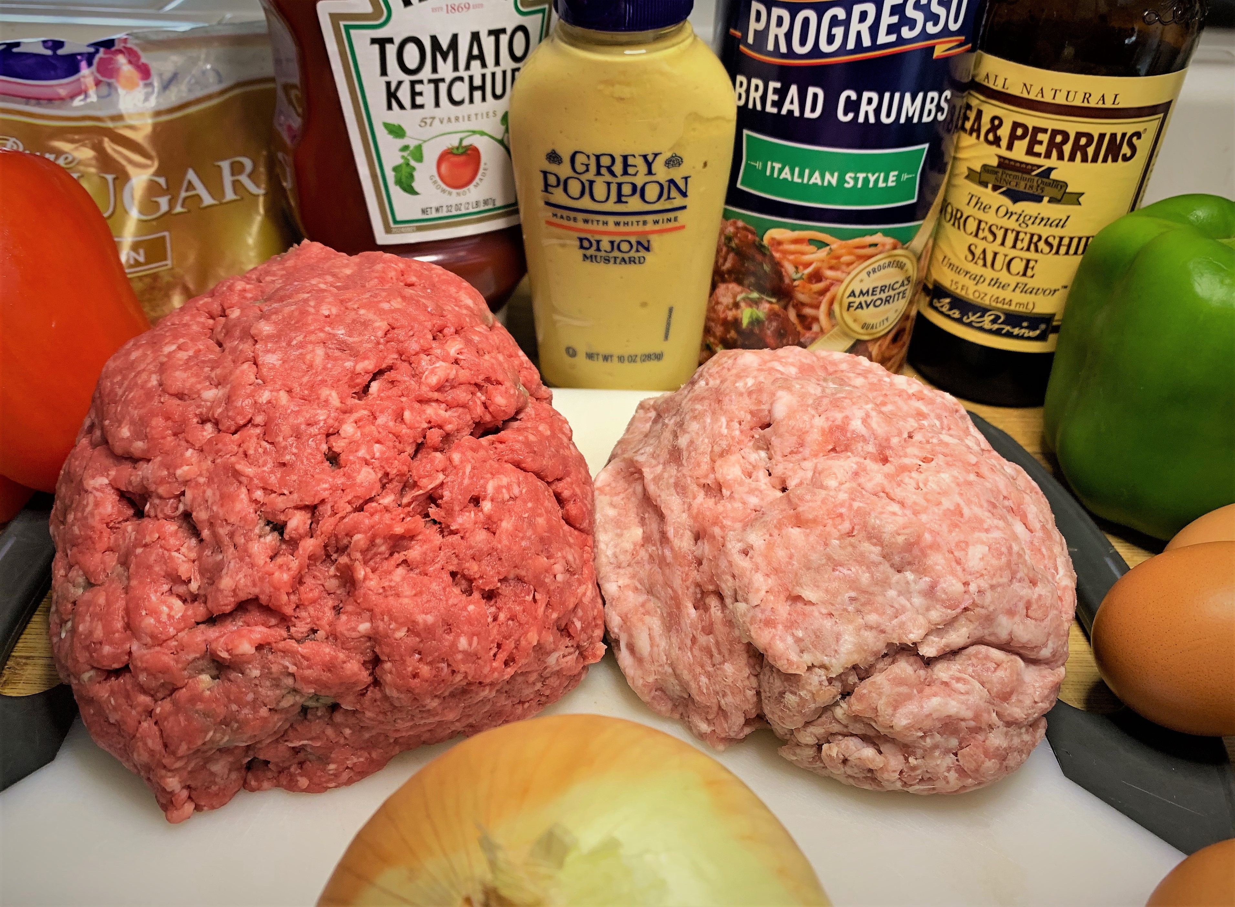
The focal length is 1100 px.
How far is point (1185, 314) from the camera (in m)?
0.34
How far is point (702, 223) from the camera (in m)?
0.36
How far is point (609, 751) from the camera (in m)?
0.24
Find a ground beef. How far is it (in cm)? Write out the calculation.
Pixel: (319, 535)
Edges: (87, 722), (526, 362)
Size in the image = √((526 - 87)² + (722 - 362)²) = 568 px
True size ≈ 13.5 cm
Distance from the camera = focal length × true size / size in the image = 1100 × 13.5 / 568 = 26.1 cm
